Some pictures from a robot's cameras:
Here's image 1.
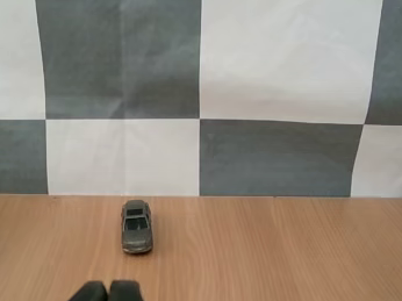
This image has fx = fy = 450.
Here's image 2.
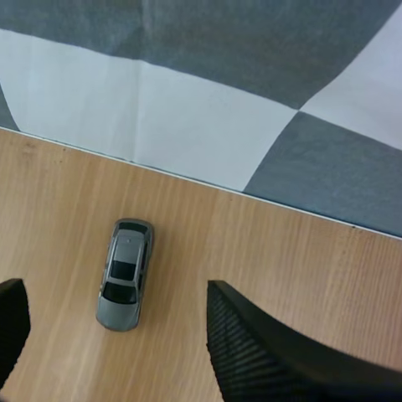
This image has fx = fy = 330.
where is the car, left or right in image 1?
left
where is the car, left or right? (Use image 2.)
left
